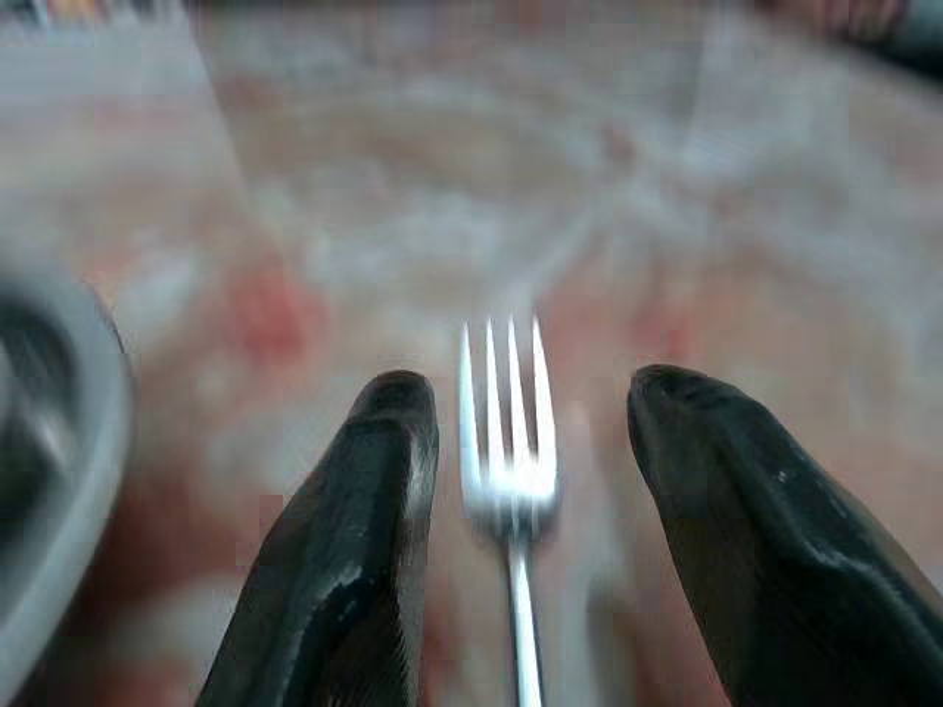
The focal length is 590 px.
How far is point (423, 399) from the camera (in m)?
0.092
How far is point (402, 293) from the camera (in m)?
0.201
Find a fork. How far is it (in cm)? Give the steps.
Location: (509, 494)
Endpoints: (468, 515), (555, 511)
Size in the image = sqrt((555 - 468)^2 + (515 - 511)^2) = 87 px
Physical size: about 1.9 cm
Distance from the camera = focal length * physical size / size in the image = 590 * 1.9 / 87 = 12.9 cm
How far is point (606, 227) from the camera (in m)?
0.230
